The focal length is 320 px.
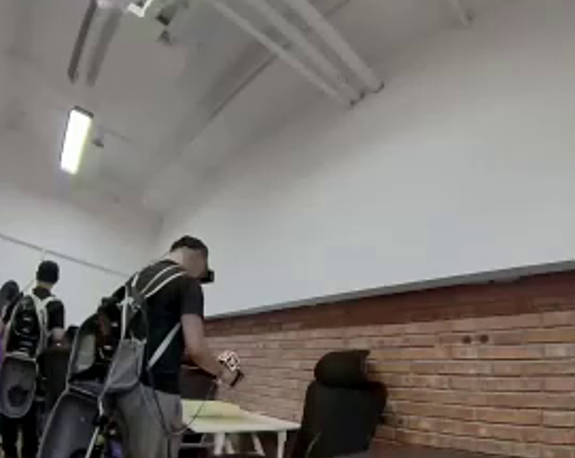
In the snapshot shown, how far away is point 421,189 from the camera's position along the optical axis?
140.6 cm

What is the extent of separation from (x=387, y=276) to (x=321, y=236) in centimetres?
57.3

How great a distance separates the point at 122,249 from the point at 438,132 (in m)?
4.420

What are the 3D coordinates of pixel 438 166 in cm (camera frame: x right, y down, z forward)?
(66.4, -31.5, 138.4)

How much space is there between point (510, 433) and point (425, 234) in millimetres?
876

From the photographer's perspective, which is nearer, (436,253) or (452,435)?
(452,435)

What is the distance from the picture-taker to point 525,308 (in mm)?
923

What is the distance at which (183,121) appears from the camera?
337.8 cm

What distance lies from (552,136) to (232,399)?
249.7cm

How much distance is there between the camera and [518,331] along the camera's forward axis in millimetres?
904

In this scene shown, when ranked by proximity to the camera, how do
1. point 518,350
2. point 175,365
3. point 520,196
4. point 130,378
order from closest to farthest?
1. point 518,350
2. point 520,196
3. point 130,378
4. point 175,365

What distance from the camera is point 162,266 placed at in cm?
150.9

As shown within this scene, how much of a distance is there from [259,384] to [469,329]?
1457 millimetres

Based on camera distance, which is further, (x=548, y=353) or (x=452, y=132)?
(x=452, y=132)

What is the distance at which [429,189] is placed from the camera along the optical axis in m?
1.364

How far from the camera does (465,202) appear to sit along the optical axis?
118.7 centimetres

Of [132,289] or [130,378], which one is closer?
[130,378]

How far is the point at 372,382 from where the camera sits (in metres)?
1.202

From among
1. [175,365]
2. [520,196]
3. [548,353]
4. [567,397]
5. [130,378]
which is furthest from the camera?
[175,365]

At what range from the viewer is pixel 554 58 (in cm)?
112.4

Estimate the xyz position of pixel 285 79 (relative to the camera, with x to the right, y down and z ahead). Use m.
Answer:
(-0.058, -1.188, 2.625)

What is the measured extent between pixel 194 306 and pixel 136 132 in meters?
2.866

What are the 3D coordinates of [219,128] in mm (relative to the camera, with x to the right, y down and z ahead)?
(-667, -969, 3279)
